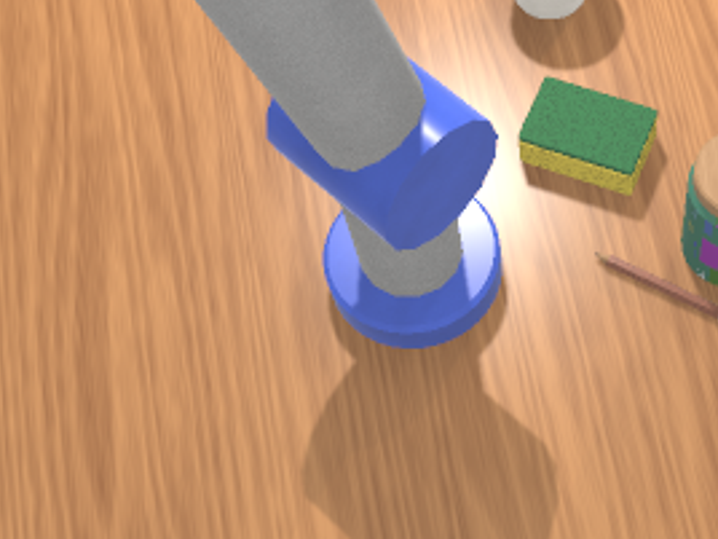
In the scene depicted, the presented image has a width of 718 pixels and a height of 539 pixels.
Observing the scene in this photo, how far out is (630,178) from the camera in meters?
1.06

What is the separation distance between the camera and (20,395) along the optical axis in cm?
108.0

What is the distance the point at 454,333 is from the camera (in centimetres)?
103.6

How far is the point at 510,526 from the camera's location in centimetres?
97.5

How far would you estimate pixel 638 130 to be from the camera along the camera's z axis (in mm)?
1065

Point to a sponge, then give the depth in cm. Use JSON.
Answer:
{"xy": [588, 135], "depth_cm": 106.9}

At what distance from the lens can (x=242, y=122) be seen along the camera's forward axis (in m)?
1.16
